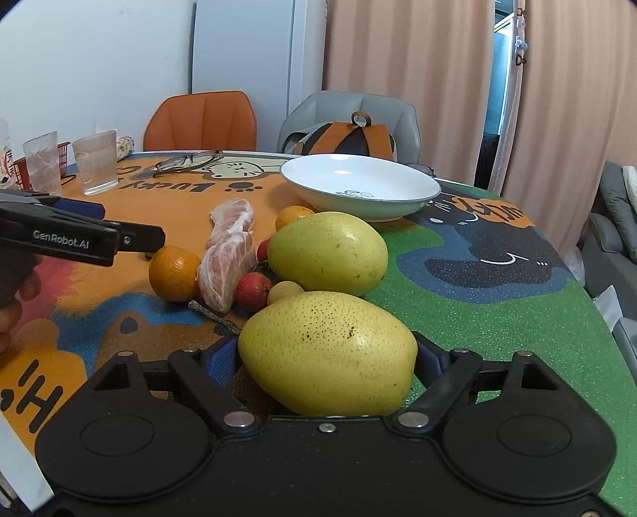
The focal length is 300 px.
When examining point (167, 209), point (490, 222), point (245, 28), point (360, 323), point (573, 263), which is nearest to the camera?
point (360, 323)

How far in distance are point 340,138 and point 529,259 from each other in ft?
2.198

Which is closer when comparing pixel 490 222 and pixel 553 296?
pixel 553 296

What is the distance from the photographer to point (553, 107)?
3.644ft

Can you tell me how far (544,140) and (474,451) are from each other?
1.829 meters

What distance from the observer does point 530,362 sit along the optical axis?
0.072 m

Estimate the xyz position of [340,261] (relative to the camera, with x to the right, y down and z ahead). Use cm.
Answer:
(0.8, 0.0, 17.4)

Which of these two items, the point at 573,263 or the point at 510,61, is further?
the point at 573,263

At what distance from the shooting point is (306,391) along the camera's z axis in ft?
0.314

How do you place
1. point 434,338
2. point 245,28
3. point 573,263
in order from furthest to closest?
point 573,263
point 245,28
point 434,338

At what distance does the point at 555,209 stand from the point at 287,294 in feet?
6.267

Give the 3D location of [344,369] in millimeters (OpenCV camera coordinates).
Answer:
(6, 36, 95)

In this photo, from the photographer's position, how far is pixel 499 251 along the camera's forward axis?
30.0 cm

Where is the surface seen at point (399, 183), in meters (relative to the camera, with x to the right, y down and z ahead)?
(0.104, -0.113, 0.407)

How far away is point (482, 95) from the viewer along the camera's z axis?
1.206 metres

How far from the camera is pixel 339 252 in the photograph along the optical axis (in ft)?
0.572

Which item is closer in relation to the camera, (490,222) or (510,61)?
(490,222)

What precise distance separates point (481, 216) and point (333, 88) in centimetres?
134.6

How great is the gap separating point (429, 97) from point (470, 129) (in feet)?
0.906

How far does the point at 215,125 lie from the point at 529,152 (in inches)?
63.14

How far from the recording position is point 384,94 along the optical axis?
4.525 ft

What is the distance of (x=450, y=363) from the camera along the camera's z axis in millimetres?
90

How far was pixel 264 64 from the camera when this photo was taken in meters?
1.002
